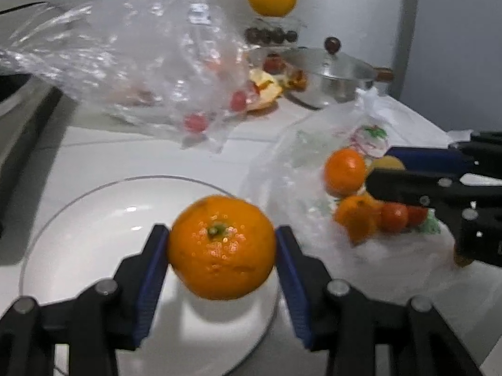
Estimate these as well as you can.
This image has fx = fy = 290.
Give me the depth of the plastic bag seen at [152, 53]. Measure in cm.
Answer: The camera is 31 centimeters from the plastic bag seen at [152, 53].
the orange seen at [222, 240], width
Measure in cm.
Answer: Something like 4 centimeters.
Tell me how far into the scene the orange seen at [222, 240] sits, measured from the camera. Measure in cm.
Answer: I'd estimate 10 centimeters.
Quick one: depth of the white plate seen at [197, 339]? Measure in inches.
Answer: 6 inches.
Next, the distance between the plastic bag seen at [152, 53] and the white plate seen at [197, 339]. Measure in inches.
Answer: Roughly 11 inches in a straight line.
